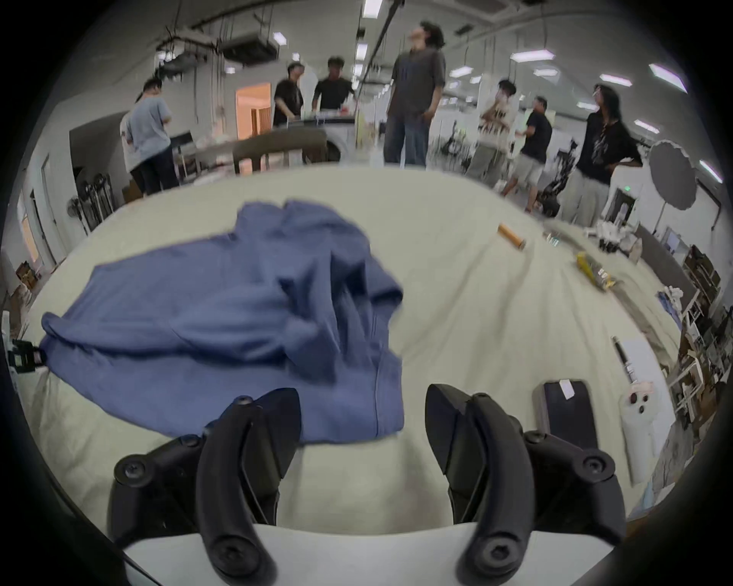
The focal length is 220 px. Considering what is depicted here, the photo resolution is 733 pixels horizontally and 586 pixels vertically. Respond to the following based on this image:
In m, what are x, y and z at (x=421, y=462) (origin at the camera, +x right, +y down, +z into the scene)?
(0.038, 0.117, 0.117)

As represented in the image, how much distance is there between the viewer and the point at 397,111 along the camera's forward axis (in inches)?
50.58

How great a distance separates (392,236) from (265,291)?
0.22 m

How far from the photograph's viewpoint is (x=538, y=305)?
9.32 inches

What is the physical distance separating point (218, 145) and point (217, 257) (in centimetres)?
198.9

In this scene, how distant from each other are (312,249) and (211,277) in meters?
0.14

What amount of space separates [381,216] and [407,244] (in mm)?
103

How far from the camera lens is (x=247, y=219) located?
0.31 m

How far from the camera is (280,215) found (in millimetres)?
313

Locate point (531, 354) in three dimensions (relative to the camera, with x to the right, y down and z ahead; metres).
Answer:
(0.174, 0.064, 0.181)

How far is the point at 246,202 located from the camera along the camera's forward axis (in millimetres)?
336

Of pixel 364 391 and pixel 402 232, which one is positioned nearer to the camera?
pixel 364 391

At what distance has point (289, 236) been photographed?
0.30 meters

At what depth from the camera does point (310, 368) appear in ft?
0.51

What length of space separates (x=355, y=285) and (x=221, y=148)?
7.139 feet

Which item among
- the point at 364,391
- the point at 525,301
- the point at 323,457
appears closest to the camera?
the point at 323,457

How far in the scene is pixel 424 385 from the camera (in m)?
0.16

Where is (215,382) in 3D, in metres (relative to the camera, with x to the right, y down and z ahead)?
(-0.131, 0.077, 0.148)

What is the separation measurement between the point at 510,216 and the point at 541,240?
12.5 centimetres

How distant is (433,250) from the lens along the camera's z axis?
0.31m

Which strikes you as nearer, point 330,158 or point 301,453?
point 301,453

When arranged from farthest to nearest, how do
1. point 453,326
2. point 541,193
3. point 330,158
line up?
point 541,193, point 330,158, point 453,326

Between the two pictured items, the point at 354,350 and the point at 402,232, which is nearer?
the point at 354,350
